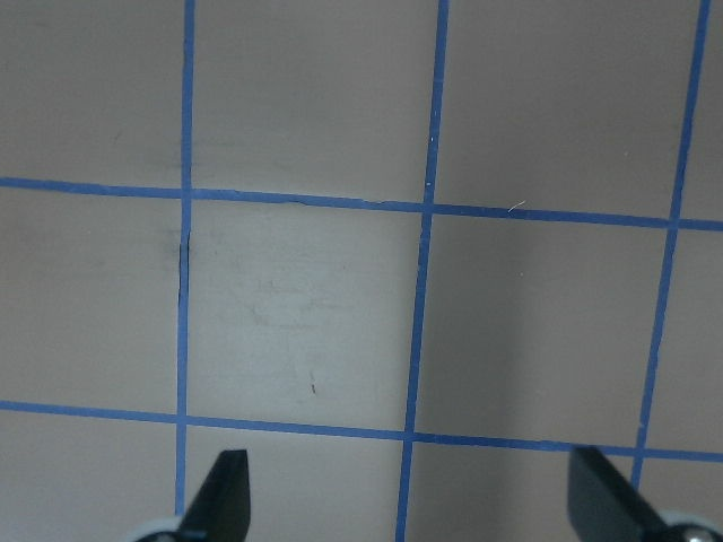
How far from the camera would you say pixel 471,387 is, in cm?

Approx. 54 cm.

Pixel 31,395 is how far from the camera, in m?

Approx. 0.55 m.

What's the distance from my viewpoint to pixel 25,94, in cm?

Approx. 51 cm.

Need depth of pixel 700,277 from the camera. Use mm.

Approx. 515 mm.

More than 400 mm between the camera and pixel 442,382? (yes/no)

Yes.

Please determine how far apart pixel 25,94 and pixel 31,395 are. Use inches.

Approx. 12 in.

